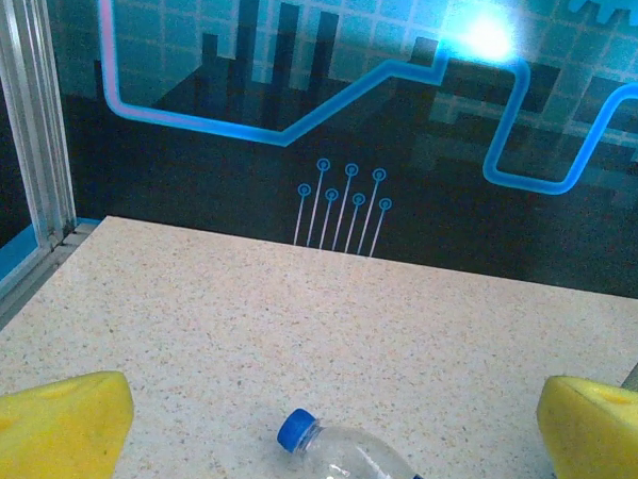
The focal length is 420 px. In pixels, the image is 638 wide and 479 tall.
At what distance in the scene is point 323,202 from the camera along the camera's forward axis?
21.92 inches

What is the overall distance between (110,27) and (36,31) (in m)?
0.073

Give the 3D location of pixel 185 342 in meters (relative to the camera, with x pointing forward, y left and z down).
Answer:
(0.406, 0.130, 0.100)

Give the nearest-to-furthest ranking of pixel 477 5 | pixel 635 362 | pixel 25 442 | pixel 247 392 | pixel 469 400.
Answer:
pixel 25 442 → pixel 247 392 → pixel 469 400 → pixel 477 5 → pixel 635 362

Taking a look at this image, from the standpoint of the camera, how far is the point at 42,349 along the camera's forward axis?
1.208 feet

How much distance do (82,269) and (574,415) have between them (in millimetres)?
498

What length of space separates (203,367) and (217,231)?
237mm

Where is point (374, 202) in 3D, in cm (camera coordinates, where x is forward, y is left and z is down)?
(55.7, -7.5, -4.9)

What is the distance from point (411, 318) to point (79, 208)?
1.514ft

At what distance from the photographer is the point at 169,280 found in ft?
1.564

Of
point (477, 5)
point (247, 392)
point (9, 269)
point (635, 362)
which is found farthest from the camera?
point (635, 362)

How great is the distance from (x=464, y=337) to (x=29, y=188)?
556mm

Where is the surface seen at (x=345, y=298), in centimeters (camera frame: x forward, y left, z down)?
(50.8, -3.3, 7.3)

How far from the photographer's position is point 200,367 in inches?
15.09

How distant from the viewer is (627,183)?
21.26 inches

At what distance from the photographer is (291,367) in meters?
0.402

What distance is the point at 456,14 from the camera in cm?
44.3

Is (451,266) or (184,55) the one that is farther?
(451,266)

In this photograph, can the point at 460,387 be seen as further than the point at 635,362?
No

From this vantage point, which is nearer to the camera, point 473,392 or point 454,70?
point 473,392

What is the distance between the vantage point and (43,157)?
503 mm

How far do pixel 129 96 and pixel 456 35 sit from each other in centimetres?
38.0

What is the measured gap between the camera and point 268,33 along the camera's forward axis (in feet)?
1.492
